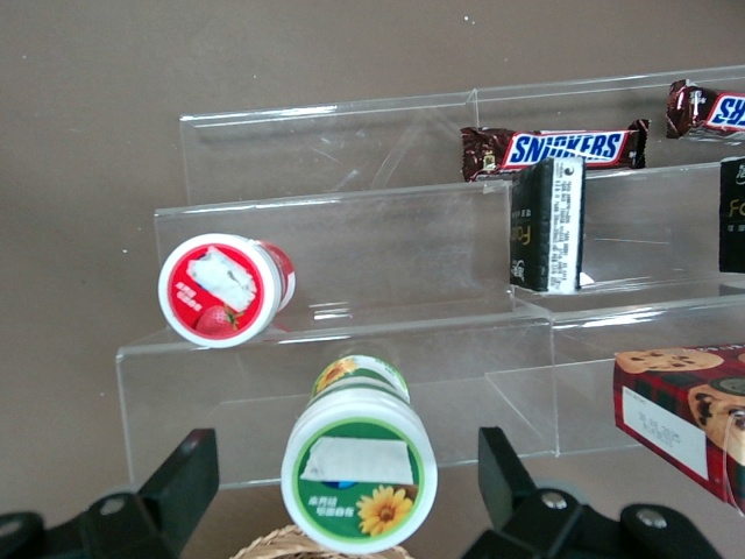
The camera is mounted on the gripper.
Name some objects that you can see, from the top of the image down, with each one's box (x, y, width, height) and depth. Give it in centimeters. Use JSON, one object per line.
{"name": "clear acrylic display stand", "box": [118, 66, 627, 421], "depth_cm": 30.3}
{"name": "Snickers candy bar", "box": [666, 80, 79, 60], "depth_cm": 33.6}
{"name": "Snickers candy bar", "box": [461, 120, 187, 62], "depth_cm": 34.0}
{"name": "small black box", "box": [510, 157, 76, 136], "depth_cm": 24.5}
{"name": "white green-lidded container", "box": [158, 233, 138, 115], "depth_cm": 20.9}
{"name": "red cookie box", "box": [613, 344, 132, 166], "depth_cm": 18.4}
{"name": "white green-lidded container", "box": [311, 355, 99, 48], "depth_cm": 21.1}
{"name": "white green-lidded container", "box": [281, 376, 157, 178], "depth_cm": 15.1}

